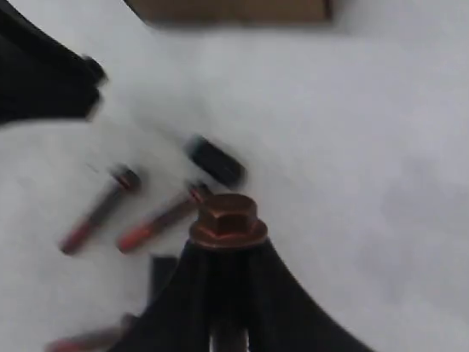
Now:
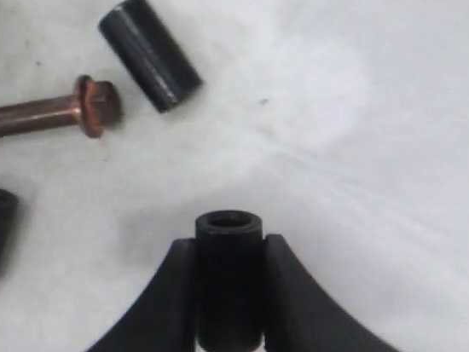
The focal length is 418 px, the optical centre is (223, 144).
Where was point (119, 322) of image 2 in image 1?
on the gripper
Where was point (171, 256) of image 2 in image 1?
on the gripper
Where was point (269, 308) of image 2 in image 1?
on the gripper
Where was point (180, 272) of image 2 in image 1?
on the gripper
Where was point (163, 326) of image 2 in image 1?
on the gripper
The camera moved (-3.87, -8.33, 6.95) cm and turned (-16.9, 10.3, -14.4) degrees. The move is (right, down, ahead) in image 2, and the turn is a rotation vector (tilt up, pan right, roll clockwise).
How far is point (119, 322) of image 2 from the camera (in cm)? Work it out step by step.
Same point in image 1: it moves with the camera, so can't triangulate
Depth by eye ≈ 8.0 cm
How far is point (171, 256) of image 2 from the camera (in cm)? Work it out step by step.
Same point in image 1: it moves with the camera, so can't triangulate
Depth by eye ≈ 10.7 cm
